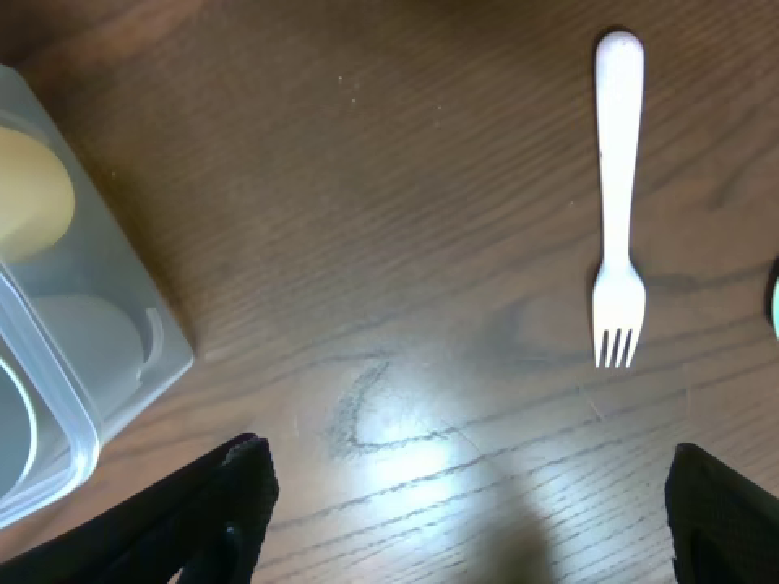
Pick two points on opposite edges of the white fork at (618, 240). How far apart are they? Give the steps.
Real span: about 15.9 cm
Opposite edges: (618, 31), (618, 367)
Apparent span = 367 - 31 = 336 px
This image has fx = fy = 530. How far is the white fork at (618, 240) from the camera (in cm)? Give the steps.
Depth = focal length * real span / apparent span = 530 * 15.9 / 336 = 25.1 cm
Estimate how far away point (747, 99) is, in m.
0.245
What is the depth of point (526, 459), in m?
0.281
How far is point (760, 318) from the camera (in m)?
0.266
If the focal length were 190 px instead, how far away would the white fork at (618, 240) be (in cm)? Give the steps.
Depth = focal length * real span / apparent span = 190 * 15.9 / 336 = 9.0 cm
